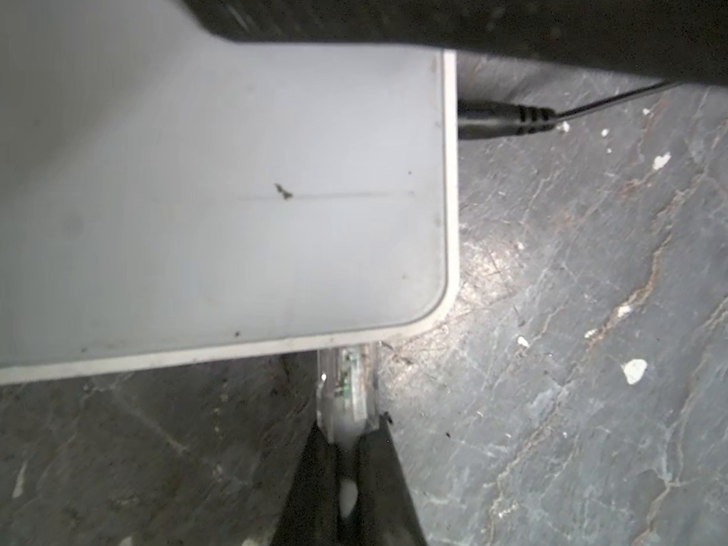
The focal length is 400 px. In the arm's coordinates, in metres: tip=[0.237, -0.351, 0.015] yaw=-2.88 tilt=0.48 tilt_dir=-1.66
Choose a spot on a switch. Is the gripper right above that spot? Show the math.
Switch: at (91, 158)
Where the gripper would land: (346, 448)
Error right in the image ≈ -0.048 m
Error up in the image ≈ 0.061 m
Image right, in the arm's axes = (cos(yaw), sin(yaw)) = (cos(-2.88), sin(-2.88)) = (-0.966, -0.259)
Image up, in the arm's axes = (-sin(yaw), cos(yaw)) = (0.259, -0.966)
Move = error right · image right + error up · image up = -0.048 · (-0.966, -0.259) + 0.061 · (0.259, -0.966) = (0.062, -0.046) m
Goal = tip + move = (0.237, -0.351) + (0.062, -0.046) = (0.299, -0.397) m
Length of the move = √(0.062² + (-0.046)²) = 0.077 m
Lined up (within 0.02 m)? 0.077 ≥ 0.02, so no
